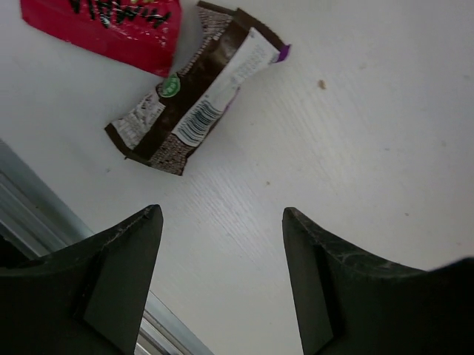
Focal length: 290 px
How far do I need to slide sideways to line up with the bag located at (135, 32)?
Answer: 2.1 inches to the left
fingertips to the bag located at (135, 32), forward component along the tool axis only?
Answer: ~3.8 inches
